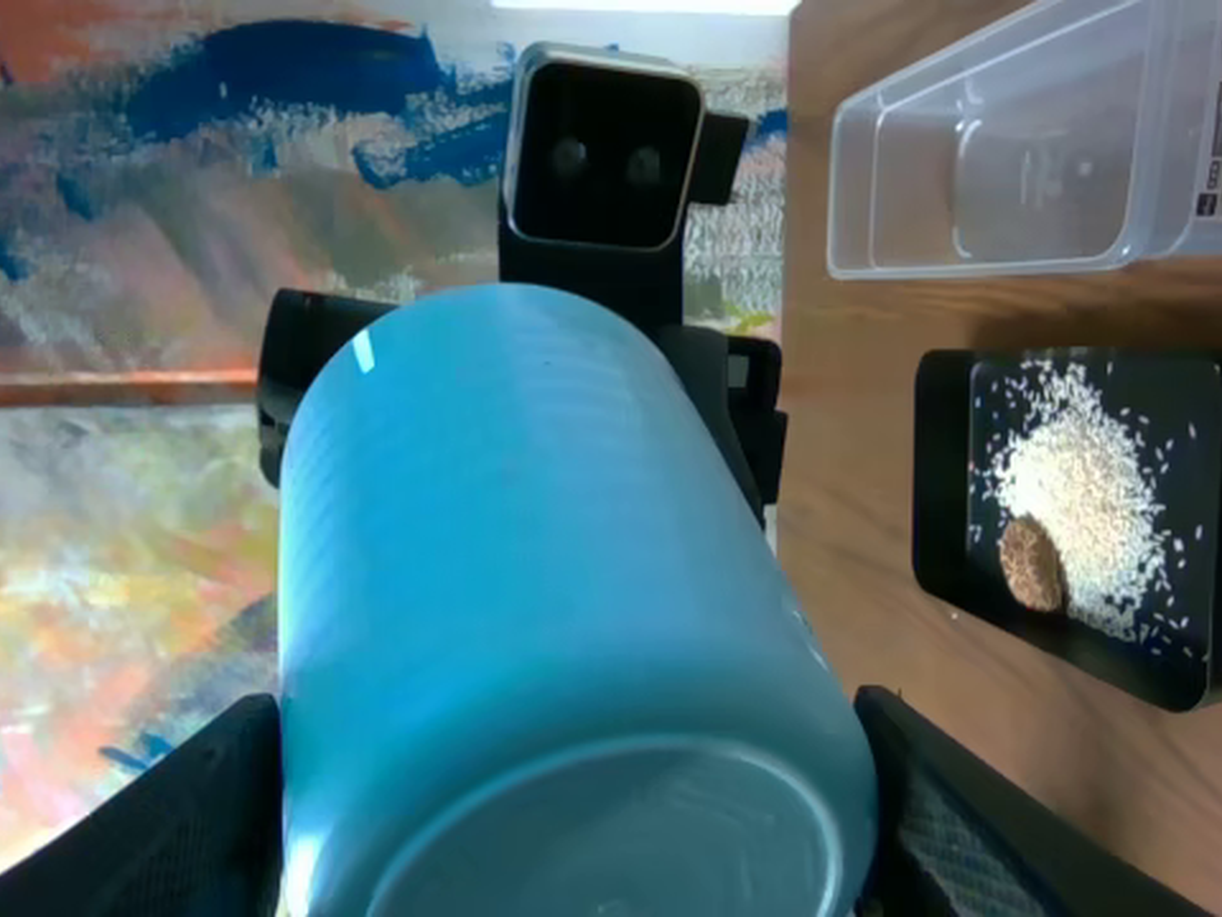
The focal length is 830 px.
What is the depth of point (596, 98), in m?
0.183
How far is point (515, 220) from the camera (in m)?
0.198
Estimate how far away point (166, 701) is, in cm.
101.3
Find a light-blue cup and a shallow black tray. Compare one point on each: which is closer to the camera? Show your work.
Light-blue cup: pixel (574, 739), depth ≈ 7.1 cm
Shallow black tray: pixel (1151, 663), depth ≈ 46.6 cm
Comparison: 7.1 < 46.6
Answer: light-blue cup
